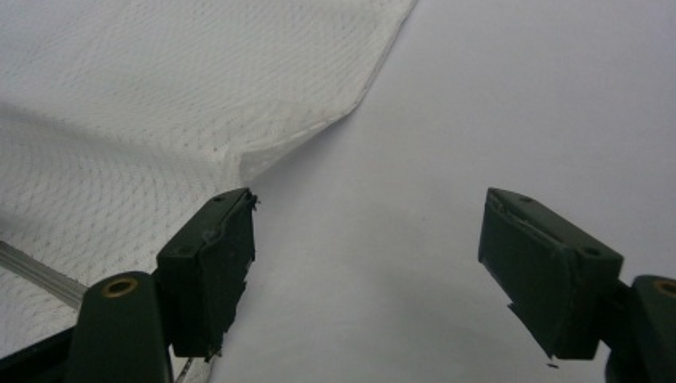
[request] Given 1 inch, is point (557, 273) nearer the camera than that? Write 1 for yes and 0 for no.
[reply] 0
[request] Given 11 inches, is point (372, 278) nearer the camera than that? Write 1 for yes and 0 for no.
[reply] 1
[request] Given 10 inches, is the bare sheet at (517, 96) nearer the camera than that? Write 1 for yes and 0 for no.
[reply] 1
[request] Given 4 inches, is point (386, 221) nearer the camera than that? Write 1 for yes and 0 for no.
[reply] 0
